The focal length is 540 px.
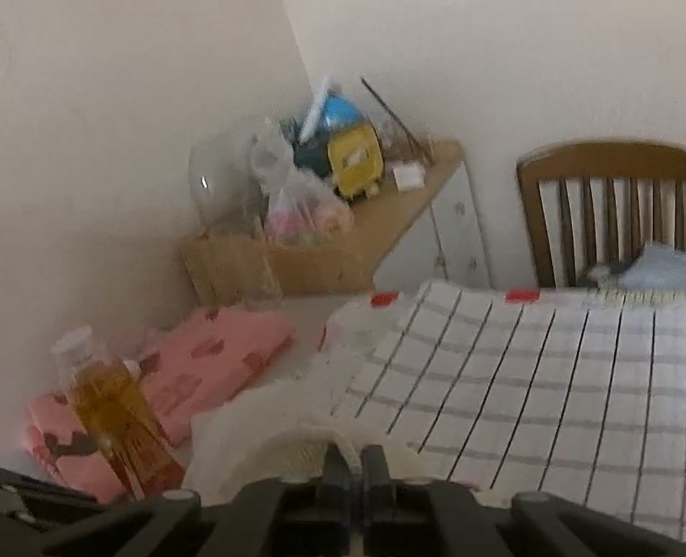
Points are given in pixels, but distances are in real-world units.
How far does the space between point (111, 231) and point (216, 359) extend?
1.014ft

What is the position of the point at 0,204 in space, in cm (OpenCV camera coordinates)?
(-48.0, -11.4, 64.2)

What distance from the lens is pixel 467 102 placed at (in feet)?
3.90

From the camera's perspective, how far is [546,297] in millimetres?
612

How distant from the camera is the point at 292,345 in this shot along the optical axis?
0.69 meters

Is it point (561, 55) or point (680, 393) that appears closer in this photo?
point (680, 393)

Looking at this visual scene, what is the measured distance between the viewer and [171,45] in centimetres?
92.4

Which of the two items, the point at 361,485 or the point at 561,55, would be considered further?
the point at 561,55

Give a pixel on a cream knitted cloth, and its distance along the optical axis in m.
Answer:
(296, 452), 0.140 m

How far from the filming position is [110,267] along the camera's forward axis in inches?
31.77

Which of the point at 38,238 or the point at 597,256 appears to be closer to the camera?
the point at 38,238

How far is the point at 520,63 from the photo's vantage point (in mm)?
1090

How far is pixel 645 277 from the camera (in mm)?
935

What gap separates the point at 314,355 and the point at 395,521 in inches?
22.26

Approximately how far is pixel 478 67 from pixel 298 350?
2.691 feet

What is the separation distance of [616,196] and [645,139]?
6.05 inches

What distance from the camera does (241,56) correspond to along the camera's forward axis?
1099 mm

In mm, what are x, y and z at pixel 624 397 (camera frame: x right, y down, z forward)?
(253, 103, 429)
